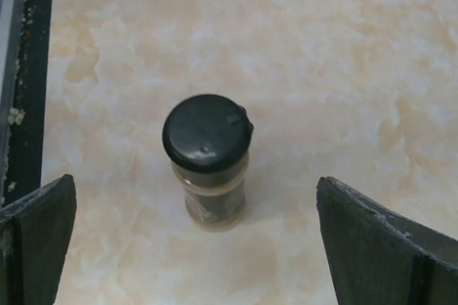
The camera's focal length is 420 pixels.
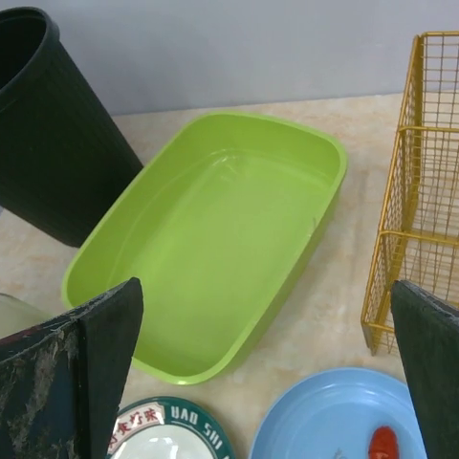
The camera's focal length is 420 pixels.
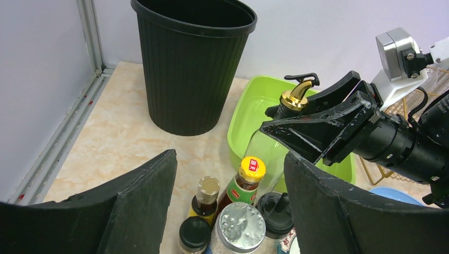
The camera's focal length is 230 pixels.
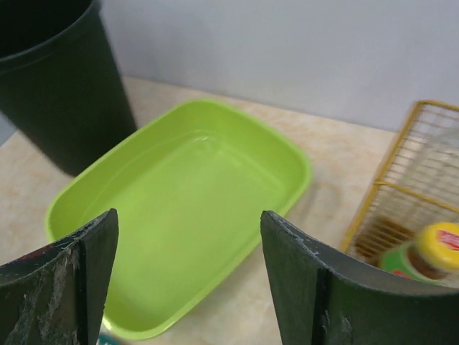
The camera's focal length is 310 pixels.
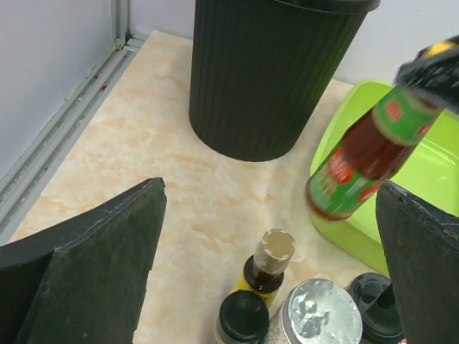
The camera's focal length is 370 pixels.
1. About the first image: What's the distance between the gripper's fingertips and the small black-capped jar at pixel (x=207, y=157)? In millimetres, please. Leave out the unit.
37
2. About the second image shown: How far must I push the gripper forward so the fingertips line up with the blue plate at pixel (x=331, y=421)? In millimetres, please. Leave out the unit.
44
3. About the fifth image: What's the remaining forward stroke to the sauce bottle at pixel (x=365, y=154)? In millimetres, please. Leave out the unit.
92
